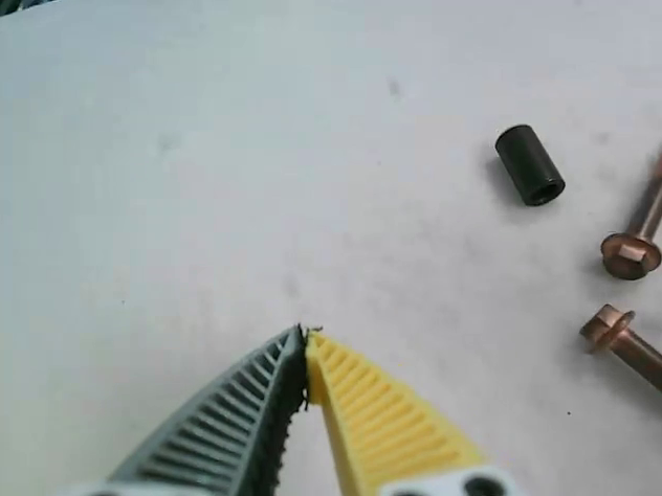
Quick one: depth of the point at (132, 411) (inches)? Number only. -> 8.2
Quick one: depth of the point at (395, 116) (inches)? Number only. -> 10.3
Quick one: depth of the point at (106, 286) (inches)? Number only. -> 9.8
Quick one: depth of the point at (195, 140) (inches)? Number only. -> 11.5
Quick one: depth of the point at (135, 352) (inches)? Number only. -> 8.9
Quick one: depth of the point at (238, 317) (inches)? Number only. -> 8.7
